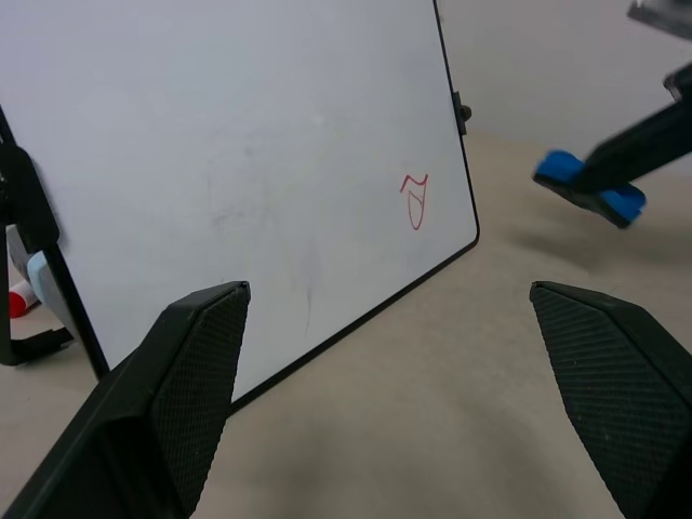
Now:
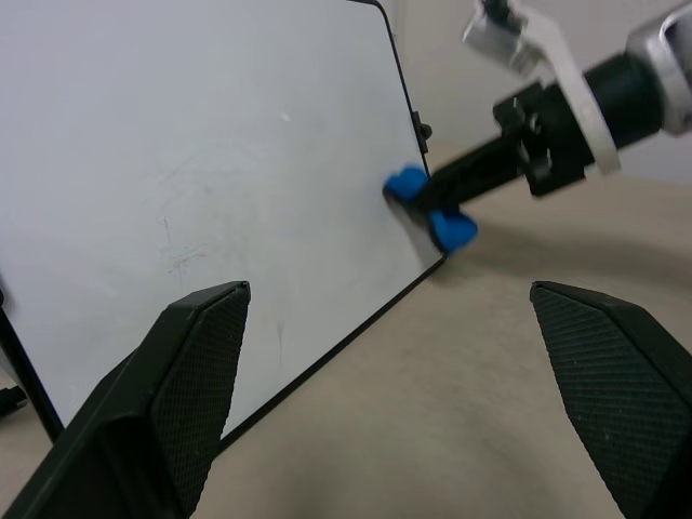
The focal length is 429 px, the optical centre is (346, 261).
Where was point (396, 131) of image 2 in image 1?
[435, 111]
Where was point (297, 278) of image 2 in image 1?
[328, 247]
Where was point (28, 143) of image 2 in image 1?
[89, 95]
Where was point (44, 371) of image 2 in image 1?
[92, 307]
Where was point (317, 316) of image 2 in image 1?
[344, 285]
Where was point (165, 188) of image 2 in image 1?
[209, 148]
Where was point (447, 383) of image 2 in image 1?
[467, 360]
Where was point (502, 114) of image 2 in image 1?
moved
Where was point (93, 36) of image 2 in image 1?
out of view
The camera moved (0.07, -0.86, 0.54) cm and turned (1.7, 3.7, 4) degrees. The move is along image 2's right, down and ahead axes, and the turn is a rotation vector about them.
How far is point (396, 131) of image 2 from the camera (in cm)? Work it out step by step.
Same point in image 1: (435, 111)
Lens distortion: small
With the camera's turn undone = (435, 111) rotated by (-1.7, -3.7, -4) degrees = (396, 122)
Parallax in y = 122 − 131 = -9 px, too small to triangulate
Estimated depth ≈ 31.3 cm
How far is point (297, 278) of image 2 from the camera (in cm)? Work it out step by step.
Same point in image 1: (328, 247)
Lens distortion: small
With the camera's turn undone = (328, 247) rotated by (-1.7, -3.7, -4) degrees = (300, 262)
Parallax in y = 262 − 278 = -16 px
Pixels from centre = 262 − 261 = 1 px
Depth = (focal length × move down − pixels from centre × move ahead) / parallax = (429 × (-0.86) − 1 × 0.54) / (-16) = (-368.94 − 0.54) / (-16) = -369.48 / (-16) = 23.1 cm
